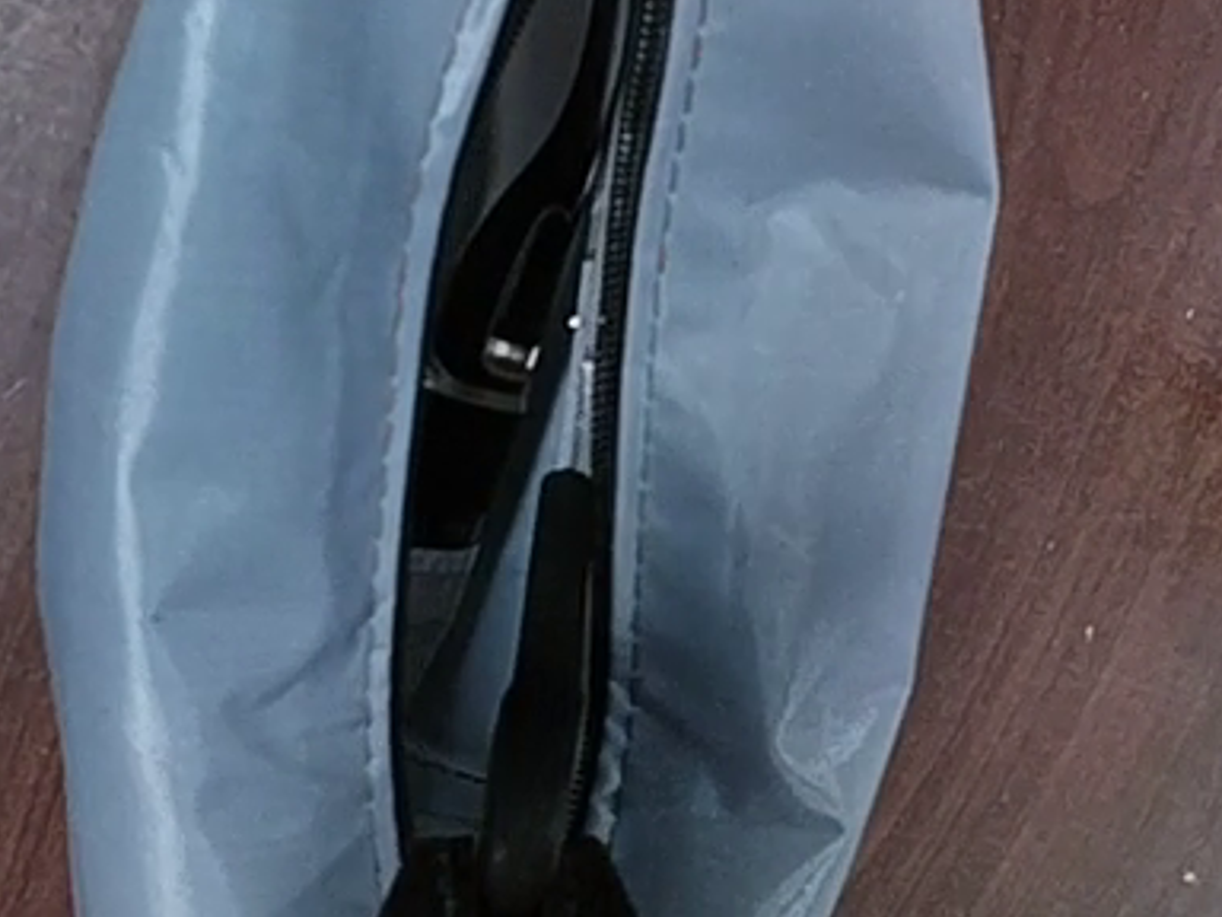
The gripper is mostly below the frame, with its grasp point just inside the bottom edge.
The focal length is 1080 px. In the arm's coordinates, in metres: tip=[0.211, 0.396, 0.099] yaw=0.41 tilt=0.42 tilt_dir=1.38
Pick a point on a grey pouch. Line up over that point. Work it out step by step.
Grey pouch: pixel (548, 176)
Going straight down, the gripper lands at: (506, 882)
Gap right in the image ≈ 0.007 m
Gap up in the image ≈ 0.066 m
Image right, in the arm's axes = (cos(yaw), sin(yaw)) = (cos(0.41), sin(0.41)) = (0.917, 0.399)
Image up, in the arm's axes = (-sin(yaw), cos(yaw)) = (-0.399, 0.917)
Move = gap right × image right + gap up × image up = 0.007 × (0.917, 0.399) + 0.066 × (-0.399, 0.917) = (-0.020, 0.063) m
Target = tip + move = (0.211, 0.396) + (-0.020, 0.063) = (0.191, 0.459) m
Length of the move = √((-0.020)² + 0.063²) = 0.066 m
Already lined up (within 0.02 m)? 0.066 ≥ 0.02, so no
